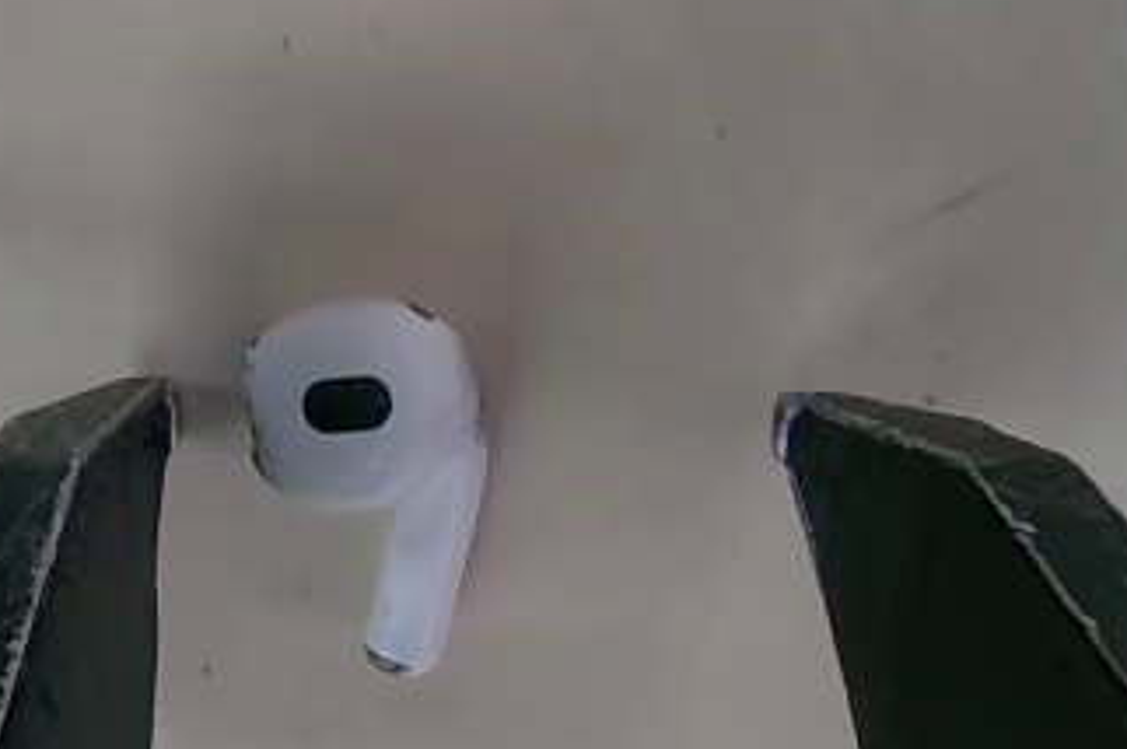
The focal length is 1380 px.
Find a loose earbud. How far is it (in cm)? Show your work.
Pixel: (351, 404)
Endpoints: (294, 499), (485, 473)
Span in the image = √((485 − 294)² + (499 − 473)²) = 193 px
Physical span ≈ 1.5 cm
Depth = focal length × physical span / span in the image = 1380 × 1.5 / 193 = 10.7 cm
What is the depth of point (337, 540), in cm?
10.9
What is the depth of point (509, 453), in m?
0.107
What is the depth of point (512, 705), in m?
0.113
